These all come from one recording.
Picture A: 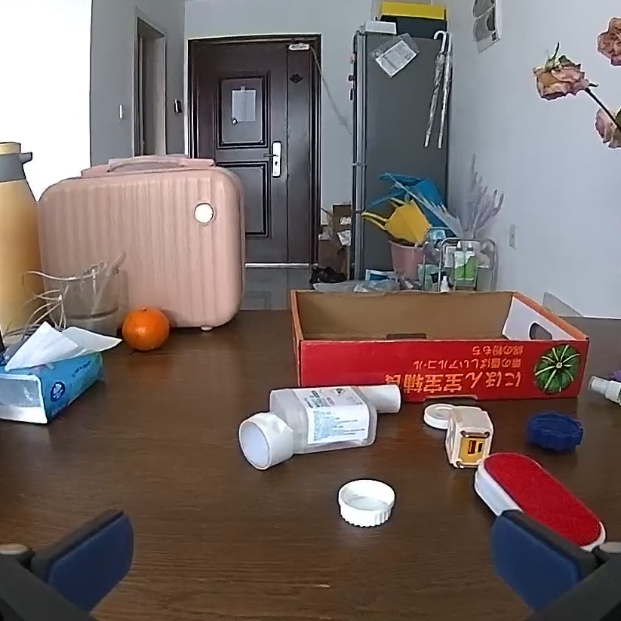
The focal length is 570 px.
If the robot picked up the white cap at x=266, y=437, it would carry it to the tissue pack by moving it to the left in the frame.
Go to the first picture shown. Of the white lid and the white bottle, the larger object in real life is the white bottle.
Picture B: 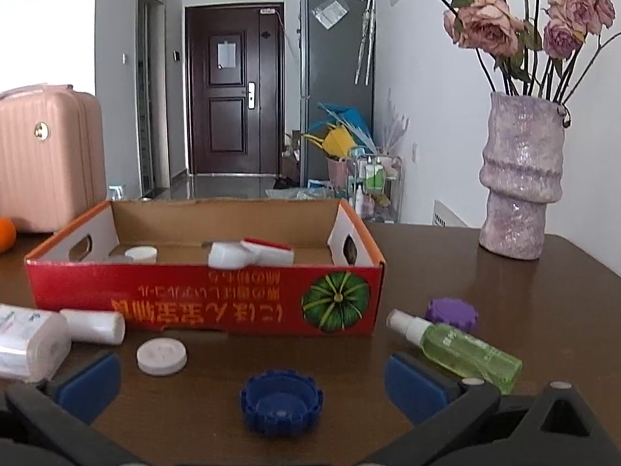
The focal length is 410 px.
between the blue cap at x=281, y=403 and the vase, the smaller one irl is the blue cap.
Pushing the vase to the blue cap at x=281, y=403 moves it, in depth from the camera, closer
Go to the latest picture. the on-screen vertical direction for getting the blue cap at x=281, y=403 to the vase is up
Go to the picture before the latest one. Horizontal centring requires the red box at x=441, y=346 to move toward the left.
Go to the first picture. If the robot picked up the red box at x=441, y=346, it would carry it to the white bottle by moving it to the left in the frame.
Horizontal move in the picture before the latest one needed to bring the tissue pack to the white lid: right.
